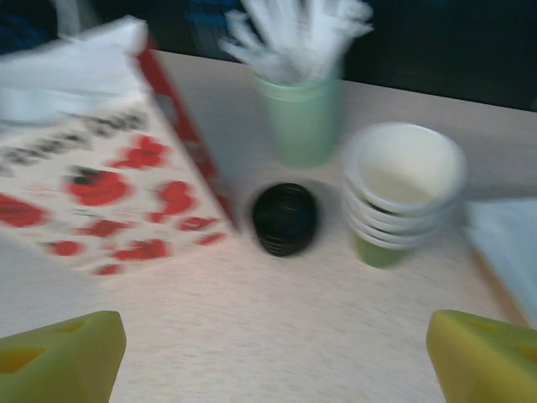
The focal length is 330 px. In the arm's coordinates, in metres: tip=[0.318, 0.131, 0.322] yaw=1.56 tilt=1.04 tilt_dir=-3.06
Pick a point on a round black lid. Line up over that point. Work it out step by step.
Round black lid: pixel (284, 211)
Going straight down, the gripper lands at: (320, 393)
Gap right in the picture ≈ -0.029 m
Gap up in the picture ≈ 0.205 m
Picture right, in the arm's axes = (cos(yaw), sin(yaw)) = (cos(1.56), sin(1.56)) = (0.011, 1.000)
Picture up, in the arm's axes = (-sin(yaw), cos(yaw)) = (-1.000, 0.011)
Move = gap right · picture right + gap up · picture up = -0.029 · (0.011, 1.000) + 0.205 · (-1.000, 0.011) = (-0.205, -0.027) m
Goal = tip + move = (0.318, 0.131) + (-0.205, -0.027) = (0.113, 0.104) m
Length of the move = √((-0.205)² + (-0.027)²) = 0.207 m
Lined up already (within 0.02 m)? 0.207 ≥ 0.02, so no
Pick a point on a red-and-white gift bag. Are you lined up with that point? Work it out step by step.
Red-and-white gift bag: pixel (111, 189)
Going straight down, the gripper lands at: (320, 393)
Gap right in the picture ≈ -0.179 m
Gap up in the picture ≈ 0.162 m
Picture right, in the arm's axes = (cos(yaw), sin(yaw)) = (cos(1.56), sin(1.56)) = (0.011, 1.000)
Picture up, in the arm's axes = (-sin(yaw), cos(yaw)) = (-1.000, 0.011)
Move = gap right · picture right + gap up · picture up = -0.179 · (0.011, 1.000) + 0.162 · (-1.000, 0.011) = (-0.164, -0.177) m
Goal = tip + move = (0.318, 0.131) + (-0.164, -0.177) = (0.154, -0.046) m
Length of the move = √((-0.164)² + (-0.177)²) = 0.241 m
Lined up (within 0.02 m)? 0.241 ≥ 0.02, so no
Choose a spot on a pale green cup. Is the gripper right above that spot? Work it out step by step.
Pale green cup: pixel (303, 112)
Going straight down, the gripper lands at: (320, 393)
Gap right in the picture ≈ 0.008 m, ignoring height (the point only appears left of the landing spot because of the viewpoint)
Gap up in the picture ≈ 0.299 m
Picture right, in the arm's axes = (cos(yaw), sin(yaw)) = (cos(1.56), sin(1.56)) = (0.011, 1.000)
Picture up, in the arm's axes = (-sin(yaw), cos(yaw)) = (-1.000, 0.011)
Move = gap right · picture right + gap up · picture up = 0.008 · (0.011, 1.000) + 0.299 · (-1.000, 0.011) = (-0.299, 0.011) m
Goal = tip + move = (0.318, 0.131) + (-0.299, 0.011) = (0.019, 0.142) m
Length of the move = √((-0.299)² + 0.011²) = 0.299 m
Lined up (within 0.02 m)? 0.299 ≥ 0.02, so no
